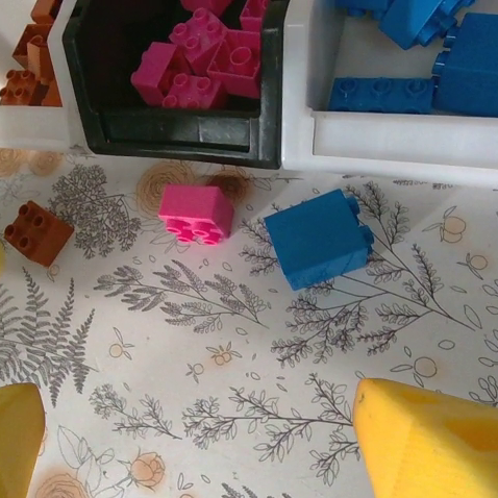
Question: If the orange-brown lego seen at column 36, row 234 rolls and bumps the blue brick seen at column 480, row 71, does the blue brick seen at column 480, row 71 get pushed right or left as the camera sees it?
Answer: right

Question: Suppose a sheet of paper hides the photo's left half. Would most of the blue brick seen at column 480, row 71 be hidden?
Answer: no

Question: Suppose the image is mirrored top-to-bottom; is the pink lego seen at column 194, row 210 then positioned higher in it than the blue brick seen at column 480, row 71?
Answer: yes

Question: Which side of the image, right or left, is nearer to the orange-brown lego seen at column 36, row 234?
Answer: left

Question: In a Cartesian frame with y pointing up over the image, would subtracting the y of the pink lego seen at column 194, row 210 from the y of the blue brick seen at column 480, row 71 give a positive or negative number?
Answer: positive

